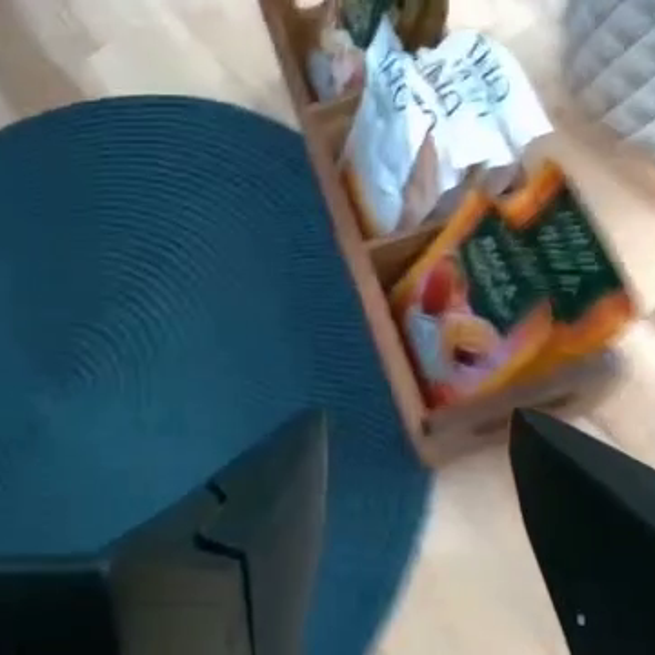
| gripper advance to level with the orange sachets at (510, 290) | 10.2 cm |
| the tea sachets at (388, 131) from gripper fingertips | 15.4 cm |
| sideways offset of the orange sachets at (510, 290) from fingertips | Right: 3.8 cm |
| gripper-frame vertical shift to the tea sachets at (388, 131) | Up: 4.7 cm |
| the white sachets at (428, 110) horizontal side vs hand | Right |
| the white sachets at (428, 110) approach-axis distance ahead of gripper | 14.6 cm |
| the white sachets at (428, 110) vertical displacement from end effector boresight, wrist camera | Up: 5.5 cm |
